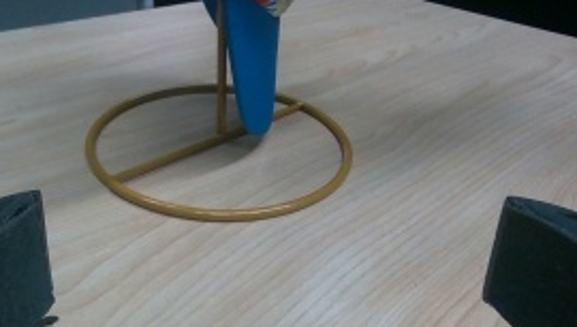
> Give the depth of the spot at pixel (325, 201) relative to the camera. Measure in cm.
24.6cm
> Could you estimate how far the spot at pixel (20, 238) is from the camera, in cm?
7.4cm
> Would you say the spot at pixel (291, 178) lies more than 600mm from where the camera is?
no
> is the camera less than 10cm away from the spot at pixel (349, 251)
no
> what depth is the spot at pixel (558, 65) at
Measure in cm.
48.1cm
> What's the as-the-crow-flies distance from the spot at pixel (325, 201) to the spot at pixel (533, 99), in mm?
241mm
